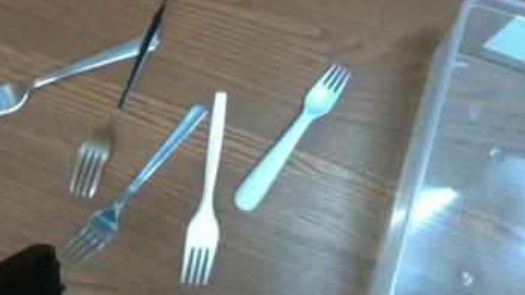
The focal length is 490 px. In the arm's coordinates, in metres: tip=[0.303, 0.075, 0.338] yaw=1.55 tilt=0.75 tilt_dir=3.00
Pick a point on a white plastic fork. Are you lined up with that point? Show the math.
White plastic fork: pixel (203, 226)
Where the gripper would land, going straight down: (253, 247)
Error right in the picture ~ -0.044 m
Error up in the picture ~ 0.017 m
Picture right, in the arm's axes = (cos(yaw), sin(yaw)) = (cos(1.55), sin(1.55)) = (0.021, 1.000)
Picture up, in the arm's axes = (-sin(yaw), cos(yaw)) = (-1.000, 0.021)
Move = error right * picture right + error up * picture up = -0.044 * (0.021, 1.000) + 0.017 * (-1.000, 0.021) = (-0.018, -0.044) m
New position = tip + move = (0.303, 0.075) + (-0.018, -0.044) = (0.285, 0.031) m
Length of the move = sqrt((-0.018)**2 + (-0.044)**2) = 0.048 m
Lined up (within 0.02 m)? 0.048 >= 0.02, so no
